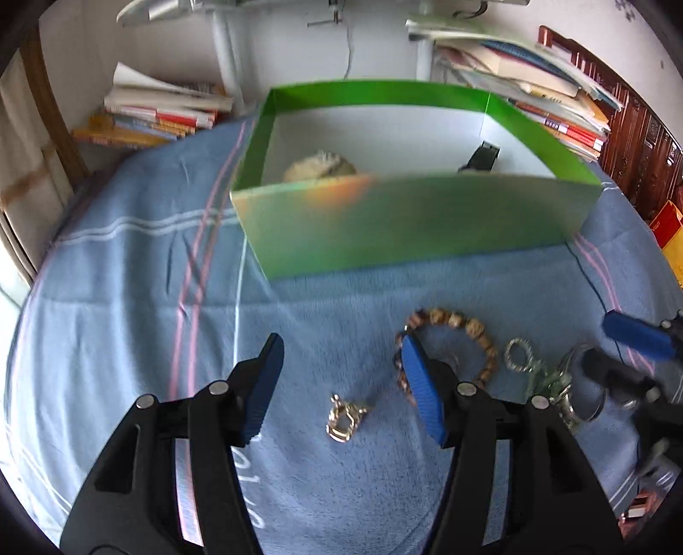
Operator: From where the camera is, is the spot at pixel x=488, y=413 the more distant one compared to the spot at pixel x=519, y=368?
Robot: No.
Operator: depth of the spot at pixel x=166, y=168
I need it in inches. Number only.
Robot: 11.2
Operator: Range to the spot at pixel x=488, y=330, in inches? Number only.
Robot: 5.7
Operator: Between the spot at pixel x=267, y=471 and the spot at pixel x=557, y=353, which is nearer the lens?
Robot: spot at pixel x=267, y=471
